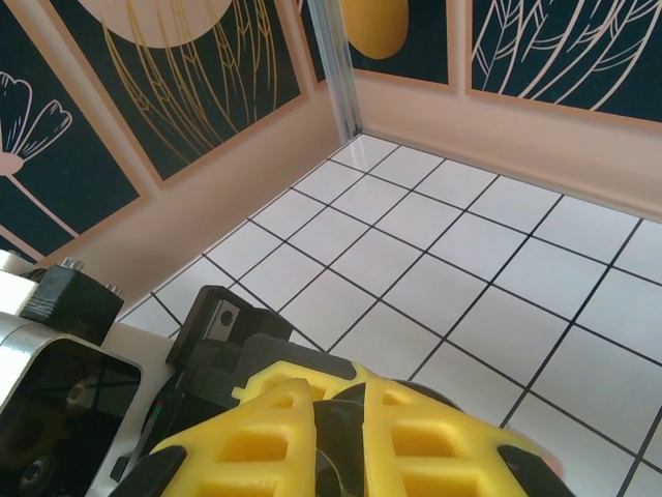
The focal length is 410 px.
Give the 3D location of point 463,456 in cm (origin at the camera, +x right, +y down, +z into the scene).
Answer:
(2.2, 3.3, 6.6)

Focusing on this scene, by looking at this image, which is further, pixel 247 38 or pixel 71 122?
pixel 247 38

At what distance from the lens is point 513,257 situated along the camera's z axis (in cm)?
53.4

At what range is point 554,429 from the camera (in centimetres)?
38.4

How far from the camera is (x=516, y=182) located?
62.8 centimetres

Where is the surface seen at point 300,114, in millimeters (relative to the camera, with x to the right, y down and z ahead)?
(-59, -269, 795)

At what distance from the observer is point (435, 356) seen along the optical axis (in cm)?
46.2

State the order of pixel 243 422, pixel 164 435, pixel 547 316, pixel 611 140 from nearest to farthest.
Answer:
pixel 243 422 < pixel 164 435 < pixel 547 316 < pixel 611 140

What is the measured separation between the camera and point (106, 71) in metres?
0.546

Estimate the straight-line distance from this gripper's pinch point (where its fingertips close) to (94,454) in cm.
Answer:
6.7

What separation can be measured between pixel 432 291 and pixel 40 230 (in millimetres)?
544

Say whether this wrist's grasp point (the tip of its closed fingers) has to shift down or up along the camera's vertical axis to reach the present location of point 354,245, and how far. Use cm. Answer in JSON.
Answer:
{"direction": "up", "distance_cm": 4.5}

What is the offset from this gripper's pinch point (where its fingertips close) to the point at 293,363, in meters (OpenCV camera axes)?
(-0.014, 0.001, 0.037)

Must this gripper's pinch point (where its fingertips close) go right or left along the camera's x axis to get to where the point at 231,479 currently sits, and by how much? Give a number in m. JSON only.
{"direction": "left", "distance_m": 0.016}

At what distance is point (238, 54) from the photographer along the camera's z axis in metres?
0.662

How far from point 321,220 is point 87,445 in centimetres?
58.3

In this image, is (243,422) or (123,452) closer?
(243,422)

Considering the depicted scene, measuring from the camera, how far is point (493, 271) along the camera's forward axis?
52.5 centimetres

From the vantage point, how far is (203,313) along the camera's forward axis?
15.5cm

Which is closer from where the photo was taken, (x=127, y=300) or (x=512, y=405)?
(x=512, y=405)

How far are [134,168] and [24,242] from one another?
0.181m

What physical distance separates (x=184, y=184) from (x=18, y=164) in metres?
0.228

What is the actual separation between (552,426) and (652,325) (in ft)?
0.534

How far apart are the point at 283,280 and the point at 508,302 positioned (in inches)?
11.97

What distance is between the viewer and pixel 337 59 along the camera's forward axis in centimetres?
77.7

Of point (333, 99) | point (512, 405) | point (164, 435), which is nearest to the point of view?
point (164, 435)

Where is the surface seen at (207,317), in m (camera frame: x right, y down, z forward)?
(-0.047, 0.024, 0.154)
